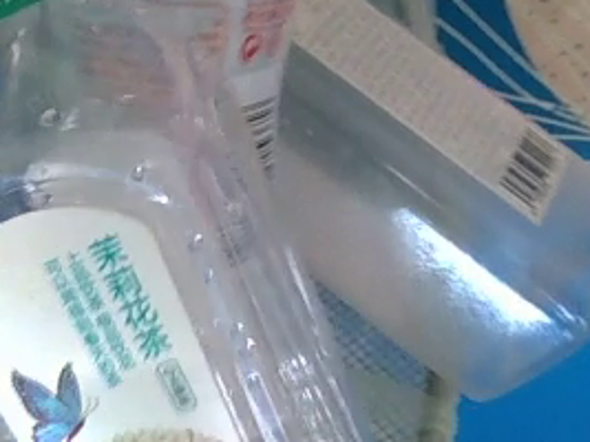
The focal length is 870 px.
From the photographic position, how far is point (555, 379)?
0.46m

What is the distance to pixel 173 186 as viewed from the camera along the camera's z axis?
116 mm

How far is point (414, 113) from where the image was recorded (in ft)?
0.70

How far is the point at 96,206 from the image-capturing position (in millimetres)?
111

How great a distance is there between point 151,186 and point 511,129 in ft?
0.44

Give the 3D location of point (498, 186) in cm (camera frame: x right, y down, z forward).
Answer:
(4.7, -0.8, 21.6)

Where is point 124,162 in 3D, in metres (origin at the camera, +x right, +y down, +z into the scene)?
(-0.022, -0.008, 0.113)

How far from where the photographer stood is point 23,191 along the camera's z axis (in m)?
0.11

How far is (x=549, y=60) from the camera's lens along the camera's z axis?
1.227 feet

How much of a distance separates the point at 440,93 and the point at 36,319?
0.14 metres

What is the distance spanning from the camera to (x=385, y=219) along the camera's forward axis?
226 mm

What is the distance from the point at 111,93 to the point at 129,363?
37mm

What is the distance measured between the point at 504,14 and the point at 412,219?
17.9 centimetres

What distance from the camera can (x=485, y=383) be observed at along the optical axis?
0.25 meters

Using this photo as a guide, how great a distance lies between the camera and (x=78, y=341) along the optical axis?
114mm

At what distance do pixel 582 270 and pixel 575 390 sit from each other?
9.95 inches

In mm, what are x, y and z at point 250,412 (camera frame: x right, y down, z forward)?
(-7, 27, 125)

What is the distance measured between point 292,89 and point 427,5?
8.2 centimetres
